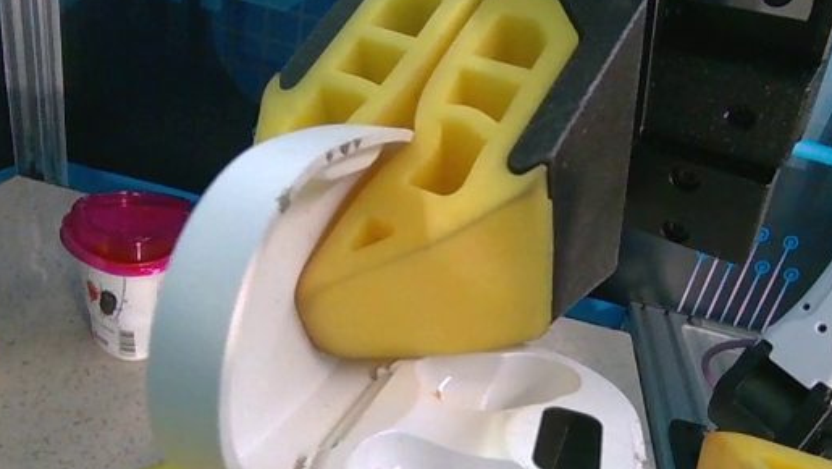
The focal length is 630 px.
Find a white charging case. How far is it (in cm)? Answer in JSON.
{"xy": [412, 445], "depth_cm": 7.8}
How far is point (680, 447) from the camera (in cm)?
54.8
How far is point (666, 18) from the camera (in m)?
0.122
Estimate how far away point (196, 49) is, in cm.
68.9
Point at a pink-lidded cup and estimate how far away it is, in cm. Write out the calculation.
Location: (121, 235)
Edges: (92, 331), (133, 193)
Size in the image = sqrt((133 - 92)^2 + (331 - 193)^2) = 144 px
Physical size: about 11.1 cm
Distance from the camera = focal length * physical size / size in the image = 630 * 11.1 / 144 = 48.6 cm
